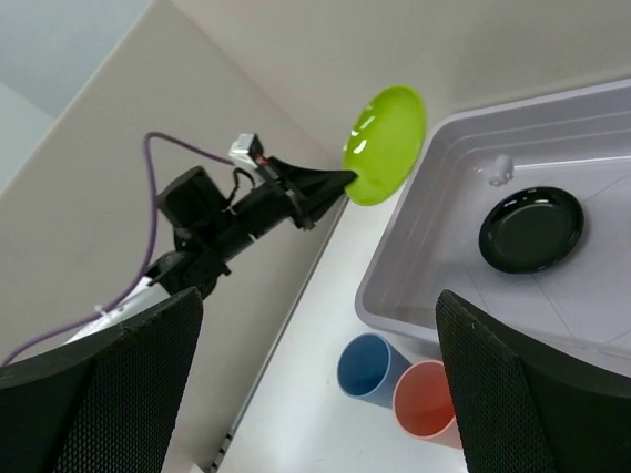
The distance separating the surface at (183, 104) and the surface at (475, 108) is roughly 0.529 m.
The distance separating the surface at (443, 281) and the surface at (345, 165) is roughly 0.261 m.
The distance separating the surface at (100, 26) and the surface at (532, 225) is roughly 1.040 m.
